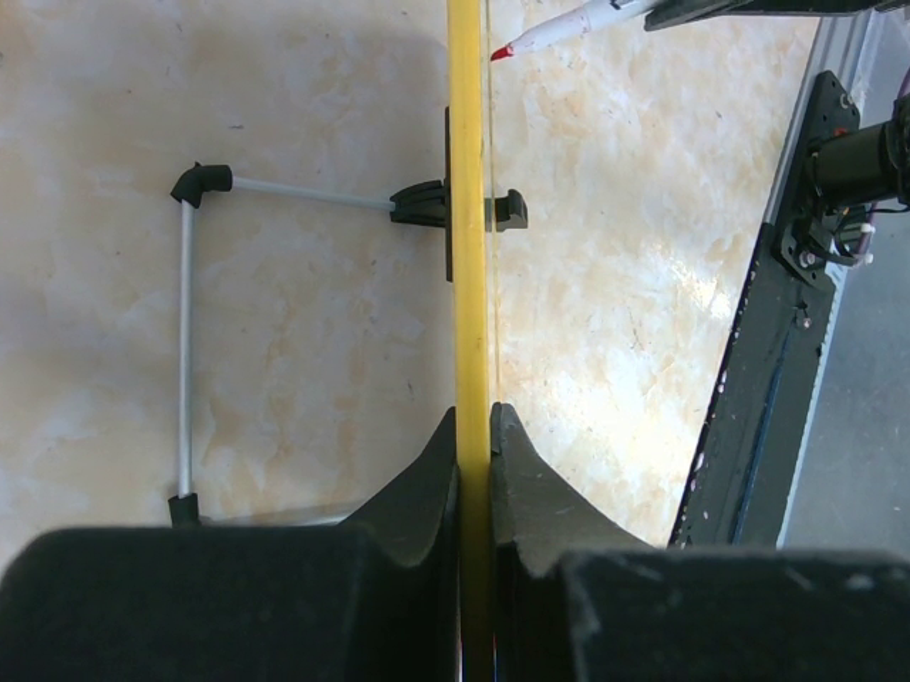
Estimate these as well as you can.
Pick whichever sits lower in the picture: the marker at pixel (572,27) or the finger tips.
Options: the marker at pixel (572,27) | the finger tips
the finger tips
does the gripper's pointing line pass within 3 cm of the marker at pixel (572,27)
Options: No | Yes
No
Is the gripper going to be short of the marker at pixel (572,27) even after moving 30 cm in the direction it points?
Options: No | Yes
No
